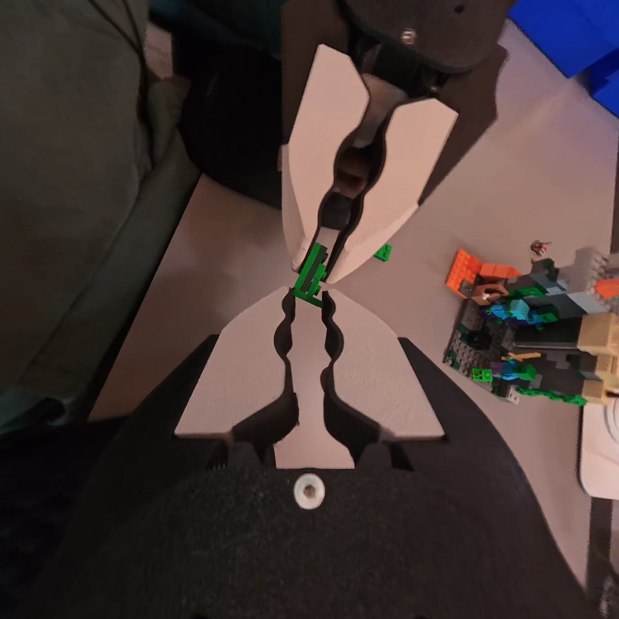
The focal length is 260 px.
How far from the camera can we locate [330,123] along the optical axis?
112mm

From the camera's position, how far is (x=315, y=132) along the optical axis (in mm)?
112

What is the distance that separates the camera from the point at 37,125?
11.0 centimetres

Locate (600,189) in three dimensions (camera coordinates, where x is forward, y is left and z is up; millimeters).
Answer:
(411, -460, 191)

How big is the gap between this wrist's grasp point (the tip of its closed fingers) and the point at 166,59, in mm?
263

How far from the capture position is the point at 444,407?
0.229 ft

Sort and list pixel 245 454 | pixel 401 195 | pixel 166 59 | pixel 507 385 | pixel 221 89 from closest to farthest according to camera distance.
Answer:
pixel 245 454 < pixel 401 195 < pixel 221 89 < pixel 166 59 < pixel 507 385

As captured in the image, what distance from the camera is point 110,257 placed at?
162 millimetres

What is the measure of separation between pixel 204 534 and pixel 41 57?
0.180 meters

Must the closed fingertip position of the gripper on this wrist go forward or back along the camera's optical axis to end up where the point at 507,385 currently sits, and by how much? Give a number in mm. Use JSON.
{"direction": "forward", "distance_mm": 142}

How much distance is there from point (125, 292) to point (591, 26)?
2.140ft

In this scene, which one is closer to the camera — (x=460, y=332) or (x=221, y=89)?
(x=221, y=89)

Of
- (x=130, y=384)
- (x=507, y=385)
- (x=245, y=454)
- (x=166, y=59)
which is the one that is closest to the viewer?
(x=245, y=454)

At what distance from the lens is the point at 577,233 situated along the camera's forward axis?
380 mm

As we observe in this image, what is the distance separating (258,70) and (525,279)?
0.316 m

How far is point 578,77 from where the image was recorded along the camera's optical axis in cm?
42.4

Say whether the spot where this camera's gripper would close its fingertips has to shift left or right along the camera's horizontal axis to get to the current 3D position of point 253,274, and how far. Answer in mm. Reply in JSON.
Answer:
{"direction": "left", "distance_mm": 48}

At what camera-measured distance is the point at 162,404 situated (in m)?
0.070

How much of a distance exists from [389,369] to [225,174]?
20.4 cm

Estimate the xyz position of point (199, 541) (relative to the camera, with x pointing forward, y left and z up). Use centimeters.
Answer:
(4.3, 1.8, -3.9)

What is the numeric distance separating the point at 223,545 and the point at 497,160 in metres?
0.459

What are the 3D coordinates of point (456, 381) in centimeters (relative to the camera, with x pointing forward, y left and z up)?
(28.0, -15.8, -7.8)

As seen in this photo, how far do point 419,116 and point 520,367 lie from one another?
0.860 feet

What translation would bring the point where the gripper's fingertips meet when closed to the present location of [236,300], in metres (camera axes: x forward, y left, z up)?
(0.071, 0.060, -0.001)

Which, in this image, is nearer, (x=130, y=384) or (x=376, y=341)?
(x=376, y=341)

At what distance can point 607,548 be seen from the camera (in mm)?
335
